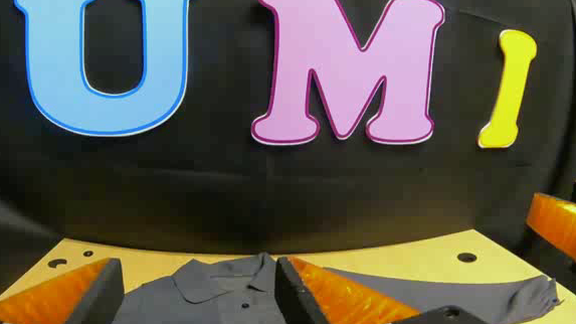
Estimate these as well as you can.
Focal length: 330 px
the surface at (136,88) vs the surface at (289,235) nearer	the surface at (136,88)
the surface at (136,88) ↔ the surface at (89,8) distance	0.177 metres
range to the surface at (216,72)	0.480 metres
